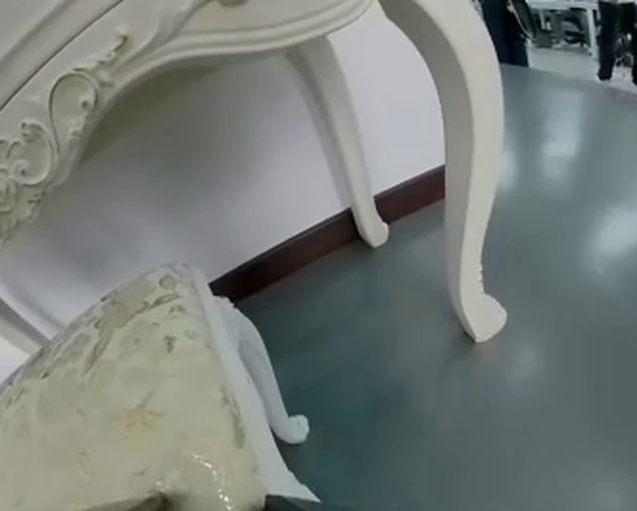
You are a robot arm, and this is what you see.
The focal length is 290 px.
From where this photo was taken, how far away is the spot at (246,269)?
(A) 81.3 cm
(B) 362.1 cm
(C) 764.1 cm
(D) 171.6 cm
(A) 81.3 cm
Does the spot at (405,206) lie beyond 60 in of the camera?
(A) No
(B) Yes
(A) No
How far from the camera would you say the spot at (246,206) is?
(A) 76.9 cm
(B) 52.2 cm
(A) 76.9 cm
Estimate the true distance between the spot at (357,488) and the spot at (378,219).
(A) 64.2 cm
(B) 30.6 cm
(A) 64.2 cm
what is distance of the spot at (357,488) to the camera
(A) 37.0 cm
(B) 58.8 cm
(A) 37.0 cm
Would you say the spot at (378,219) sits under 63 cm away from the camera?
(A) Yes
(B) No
(B) No
